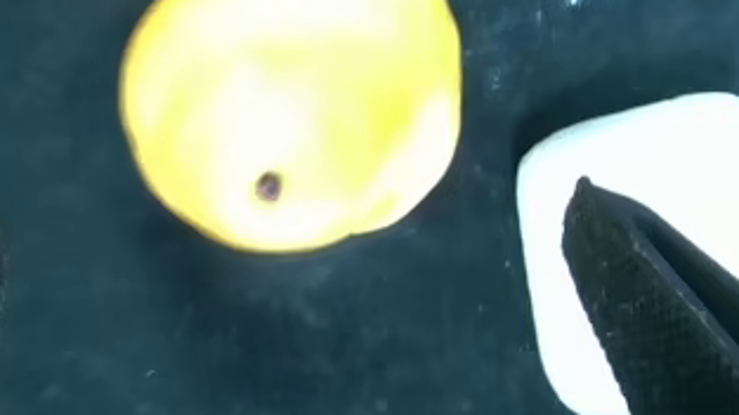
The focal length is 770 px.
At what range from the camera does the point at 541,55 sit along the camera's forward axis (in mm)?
210

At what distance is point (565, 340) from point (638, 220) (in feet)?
0.394

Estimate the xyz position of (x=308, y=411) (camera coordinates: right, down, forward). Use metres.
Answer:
(-0.018, 0.061, 0.225)

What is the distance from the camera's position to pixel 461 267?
0.223 meters

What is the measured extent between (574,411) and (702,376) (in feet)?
0.538

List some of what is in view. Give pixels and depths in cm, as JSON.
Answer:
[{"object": "soap", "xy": [674, 163], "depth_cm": 21.1}, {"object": "pear", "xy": [296, 60], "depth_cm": 12.6}]

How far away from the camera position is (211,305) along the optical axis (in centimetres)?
20.6

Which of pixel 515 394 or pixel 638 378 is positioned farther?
pixel 515 394

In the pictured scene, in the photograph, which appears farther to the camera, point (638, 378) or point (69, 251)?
point (69, 251)

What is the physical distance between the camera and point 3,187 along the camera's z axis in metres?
0.181

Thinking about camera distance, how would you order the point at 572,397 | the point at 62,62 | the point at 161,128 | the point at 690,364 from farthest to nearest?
1. the point at 572,397
2. the point at 62,62
3. the point at 161,128
4. the point at 690,364

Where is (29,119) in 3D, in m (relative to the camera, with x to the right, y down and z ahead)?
(-0.084, -0.022, 0.178)

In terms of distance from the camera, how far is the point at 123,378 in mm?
206

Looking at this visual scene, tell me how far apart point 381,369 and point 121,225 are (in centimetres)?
8.7

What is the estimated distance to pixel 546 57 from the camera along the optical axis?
211 mm

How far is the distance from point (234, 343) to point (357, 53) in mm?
108

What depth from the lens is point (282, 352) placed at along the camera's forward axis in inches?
8.53

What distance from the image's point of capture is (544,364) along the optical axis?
24.1cm
